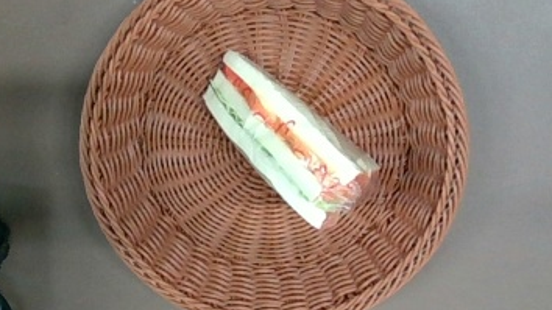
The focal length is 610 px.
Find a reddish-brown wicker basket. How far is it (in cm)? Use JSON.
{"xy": [184, 211], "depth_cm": 51.7}
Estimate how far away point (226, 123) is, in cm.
44.6
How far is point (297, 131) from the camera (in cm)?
40.4
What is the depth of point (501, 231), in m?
0.521
